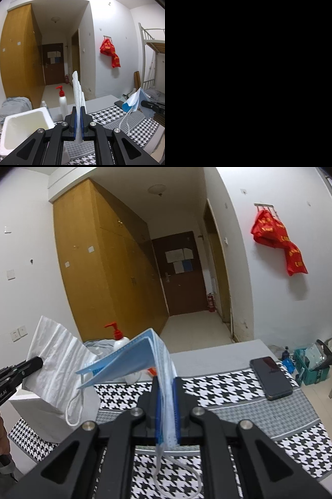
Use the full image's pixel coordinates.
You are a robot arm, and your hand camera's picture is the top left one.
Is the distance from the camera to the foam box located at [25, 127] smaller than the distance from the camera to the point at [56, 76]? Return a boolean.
True
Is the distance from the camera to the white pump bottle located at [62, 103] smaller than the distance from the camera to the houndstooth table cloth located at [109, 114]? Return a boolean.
True
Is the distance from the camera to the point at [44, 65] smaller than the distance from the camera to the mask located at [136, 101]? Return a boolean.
False
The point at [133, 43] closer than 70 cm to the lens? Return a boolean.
False
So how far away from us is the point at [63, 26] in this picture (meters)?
Approximately 2.498 m
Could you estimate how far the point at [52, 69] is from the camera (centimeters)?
Approximately 359.9 cm
